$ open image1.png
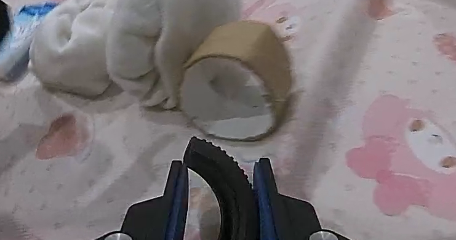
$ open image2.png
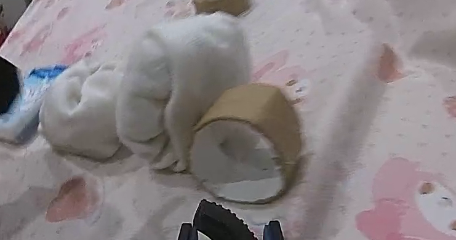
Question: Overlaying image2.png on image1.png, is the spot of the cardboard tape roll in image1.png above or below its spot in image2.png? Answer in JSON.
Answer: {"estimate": "above"}

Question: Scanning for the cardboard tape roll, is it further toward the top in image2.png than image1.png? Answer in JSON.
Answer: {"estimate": "no"}

